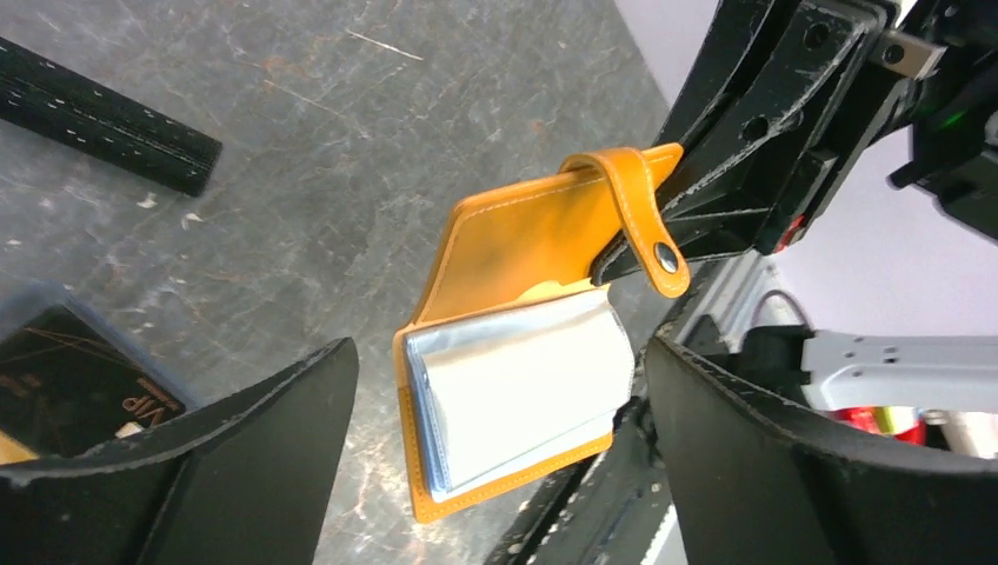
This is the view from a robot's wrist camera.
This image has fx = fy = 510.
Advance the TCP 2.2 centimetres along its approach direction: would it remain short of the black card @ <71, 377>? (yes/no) yes
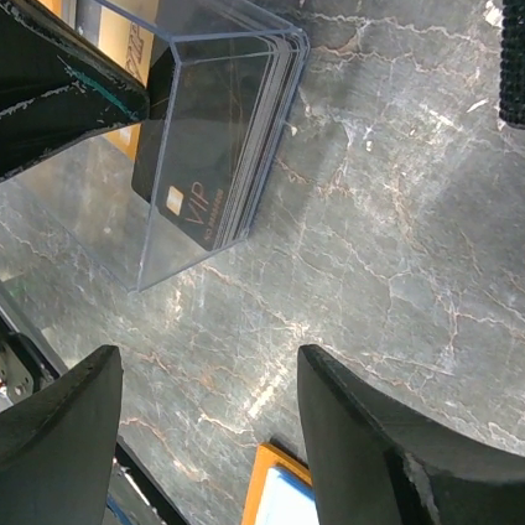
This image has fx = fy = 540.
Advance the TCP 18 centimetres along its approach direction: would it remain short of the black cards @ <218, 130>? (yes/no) no
